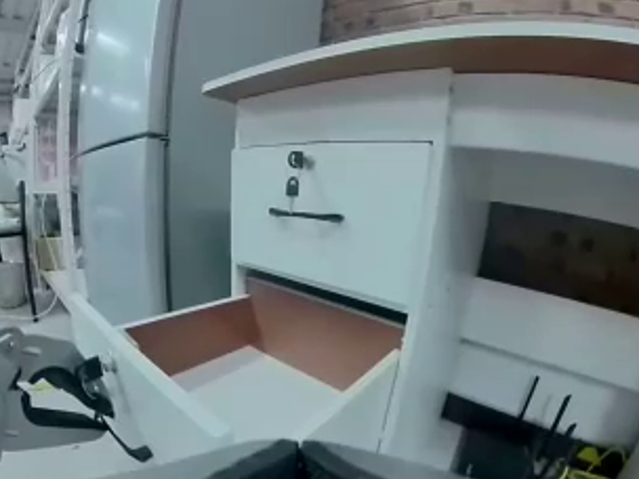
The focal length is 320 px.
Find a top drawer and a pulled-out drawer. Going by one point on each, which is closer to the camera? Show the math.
Top drawer: at (362, 251), depth ≈ 36.2 cm
Pulled-out drawer: at (272, 362), depth ≈ 51.8 cm
Comparison: 36.2 < 51.8
Answer: top drawer
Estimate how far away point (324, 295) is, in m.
0.43
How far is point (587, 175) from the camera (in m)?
0.49
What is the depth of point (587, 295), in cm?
59.9
